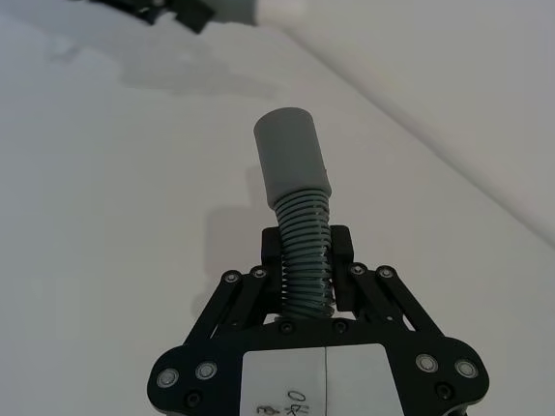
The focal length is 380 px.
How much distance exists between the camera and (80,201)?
0.28 metres

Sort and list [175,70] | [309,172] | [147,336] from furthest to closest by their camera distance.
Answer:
[175,70] > [147,336] > [309,172]

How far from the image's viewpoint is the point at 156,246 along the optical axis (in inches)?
10.48

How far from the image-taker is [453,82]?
0.32 m

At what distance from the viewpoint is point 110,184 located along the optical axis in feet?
0.94

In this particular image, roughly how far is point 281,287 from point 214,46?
11.52 inches

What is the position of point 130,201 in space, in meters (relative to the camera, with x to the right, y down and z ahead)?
(-0.108, -0.005, 0.282)

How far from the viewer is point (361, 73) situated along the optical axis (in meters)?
0.37

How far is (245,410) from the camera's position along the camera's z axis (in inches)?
3.88

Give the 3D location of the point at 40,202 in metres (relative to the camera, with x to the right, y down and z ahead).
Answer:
(-0.170, -0.004, 0.276)

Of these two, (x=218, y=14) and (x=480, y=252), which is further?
(x=480, y=252)

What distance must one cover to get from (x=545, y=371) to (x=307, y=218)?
7.87 inches

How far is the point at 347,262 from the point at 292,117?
7.0cm

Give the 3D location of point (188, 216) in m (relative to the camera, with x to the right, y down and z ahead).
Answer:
(-0.065, 0.006, 0.279)

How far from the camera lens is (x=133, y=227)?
272 mm

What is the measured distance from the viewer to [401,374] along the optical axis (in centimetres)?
10.5

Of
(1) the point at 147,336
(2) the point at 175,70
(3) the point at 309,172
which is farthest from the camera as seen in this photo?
(2) the point at 175,70

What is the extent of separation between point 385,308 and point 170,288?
0.520 feet

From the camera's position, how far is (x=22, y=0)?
0.38 meters

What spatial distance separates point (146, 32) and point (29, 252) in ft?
0.78

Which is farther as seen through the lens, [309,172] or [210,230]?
[210,230]

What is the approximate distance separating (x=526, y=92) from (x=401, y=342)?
26.1cm

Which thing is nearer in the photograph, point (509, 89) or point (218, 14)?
point (218, 14)
